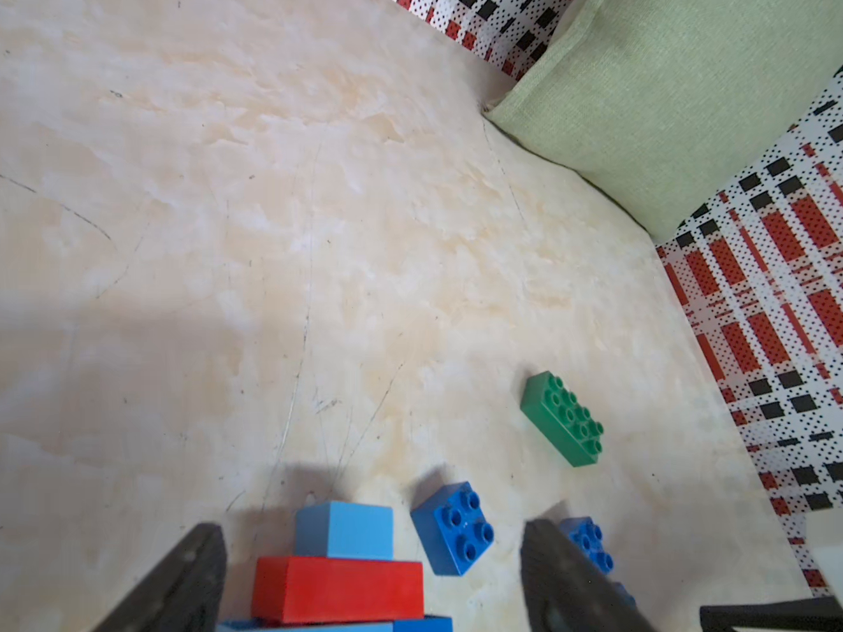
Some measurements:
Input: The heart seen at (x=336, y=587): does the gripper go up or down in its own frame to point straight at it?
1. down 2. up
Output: 1
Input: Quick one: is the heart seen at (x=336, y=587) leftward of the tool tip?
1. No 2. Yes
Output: 2
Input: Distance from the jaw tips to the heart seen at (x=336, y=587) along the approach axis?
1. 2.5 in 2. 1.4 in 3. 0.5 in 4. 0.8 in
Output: 2
